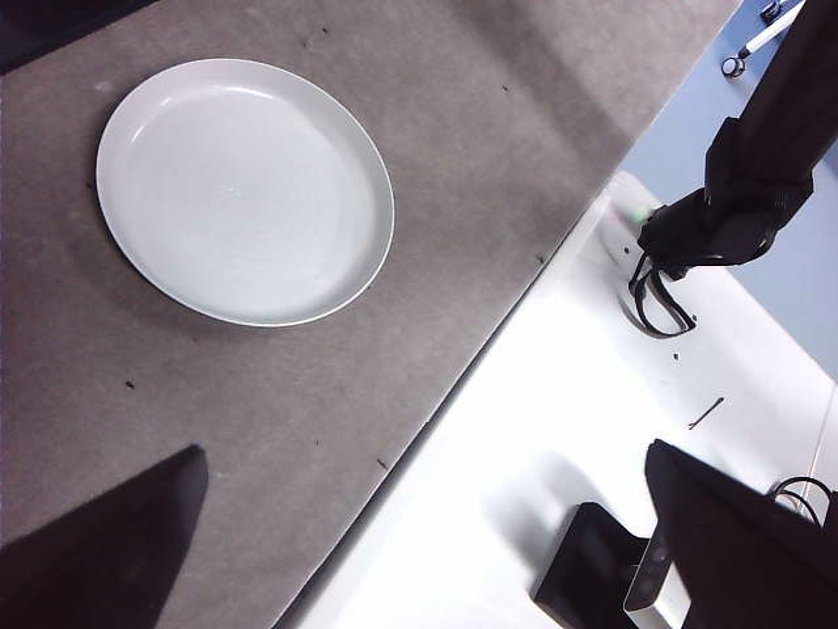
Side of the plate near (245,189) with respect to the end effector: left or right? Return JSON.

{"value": "left"}

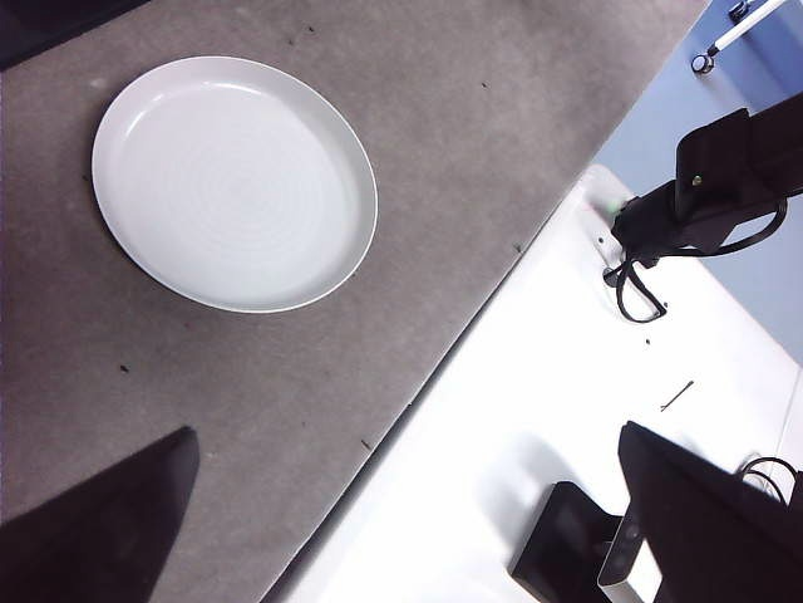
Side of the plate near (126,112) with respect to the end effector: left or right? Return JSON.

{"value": "left"}

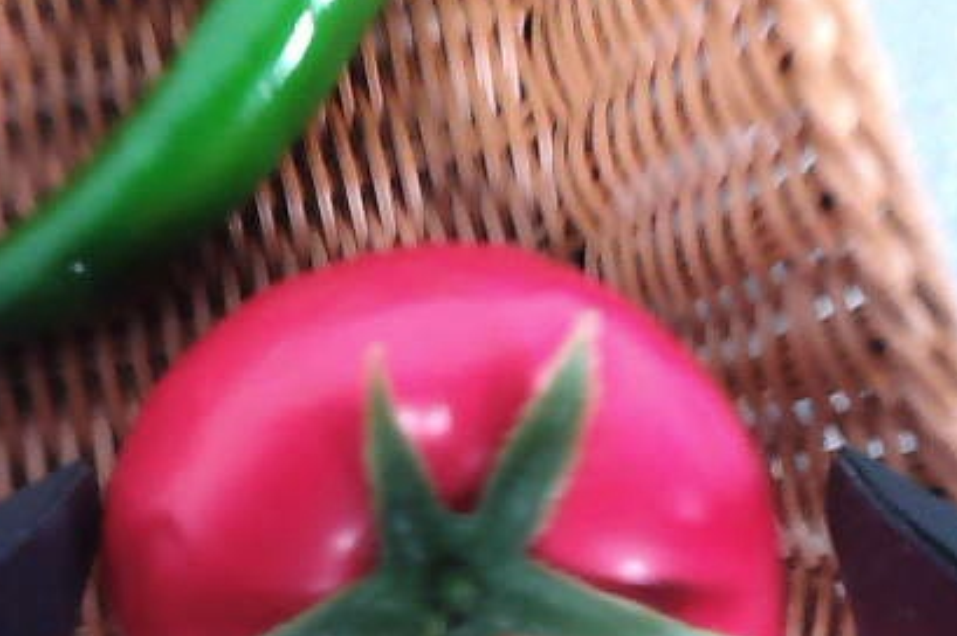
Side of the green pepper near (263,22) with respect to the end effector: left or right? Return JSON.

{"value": "left"}

